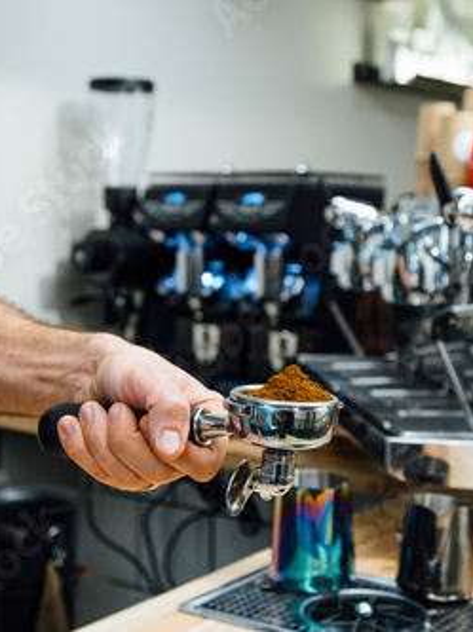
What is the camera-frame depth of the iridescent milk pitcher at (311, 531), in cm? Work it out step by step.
Edges: (318, 469), (309, 594)
Real span across the view ~ 14.6 cm
Span in pixels = sqrt((318 - 309)**2 + (594 - 469)**2) = 125 px
Focal length ~ 1020 px
Distance from the camera = focal length * real span / span in pixels = 1020 * 14.6 / 125 = 119.1 cm
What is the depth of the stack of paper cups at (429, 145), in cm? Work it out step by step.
Edges: (443, 101), (417, 194)
Real span across the view ~ 19.2 cm
Span in pixels = sqrt((443 - 417)**2 + (194 - 101)**2) = 97 px
Distance from the camera = focal length * real span / span in pixels = 1020 * 19.2 / 97 = 201.9 cm
